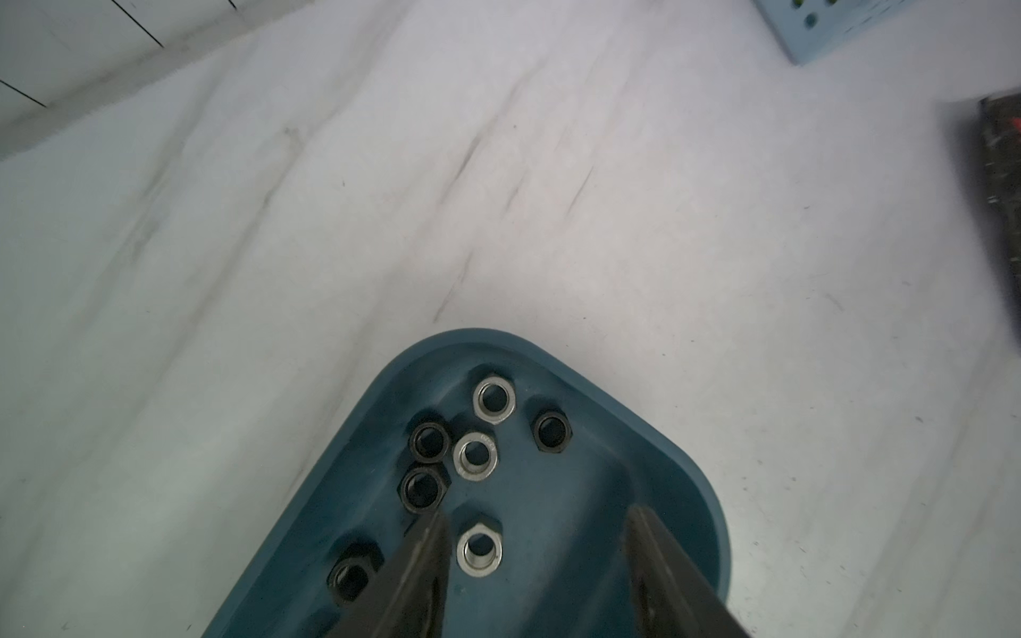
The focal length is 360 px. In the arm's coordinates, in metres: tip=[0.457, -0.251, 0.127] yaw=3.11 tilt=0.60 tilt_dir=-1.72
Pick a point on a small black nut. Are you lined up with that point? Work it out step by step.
Small black nut: at (431, 437)
Going straight down, the gripper lands at: (512, 442)
Gap right in the image ≈ -0.045 m
Gap up in the image ≈ 0.004 m
Image right, in the arm's axes = (cos(yaw), sin(yaw)) = (cos(3.11), sin(3.11)) = (-1.000, 0.032)
Image up, in the arm's axes = (-sin(yaw), cos(yaw)) = (-0.032, -1.000)
Move = gap right * image right + gap up * image up = -0.045 * (-1.000, 0.032) + 0.004 * (-0.032, -1.000) = (0.045, -0.005) m
Target = tip + move = (0.457, -0.251) + (0.045, -0.005) = (0.502, -0.256) m
Length of the move = sqrt(0.045^2 + (-0.005)^2) = 0.045 m
Lined up (within 0.02 m)? 0.045 >= 0.02, so no
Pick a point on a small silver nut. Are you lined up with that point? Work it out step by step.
Small silver nut: at (480, 543)
Going straight down, the gripper lands at: (512, 442)
Gap right in the image ≈ -0.017 m
Gap up in the image ≈ -0.051 m
Image right, in the arm's axes = (cos(yaw), sin(yaw)) = (cos(3.11), sin(3.11)) = (-1.000, 0.032)
Image up, in the arm's axes = (-sin(yaw), cos(yaw)) = (-0.032, -1.000)
Move = gap right * image right + gap up * image up = -0.017 * (-1.000, 0.032) + (-0.051) * (-0.032, -1.000) = (0.019, 0.050) m
Target = tip + move = (0.457, -0.251) + (0.019, 0.050) = (0.476, -0.201) m
Length of the move = sqrt(0.019^2 + 0.050^2) = 0.053 m
Lined up (within 0.02 m)? 0.053 >= 0.02, so no
